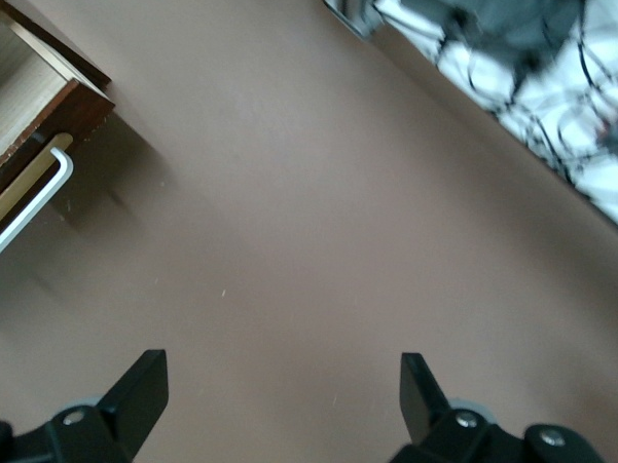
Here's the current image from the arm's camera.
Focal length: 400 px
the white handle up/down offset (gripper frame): 7.5 centimetres up.
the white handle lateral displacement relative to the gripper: 27.2 centimetres to the left.
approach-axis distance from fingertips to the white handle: 29.8 centimetres.
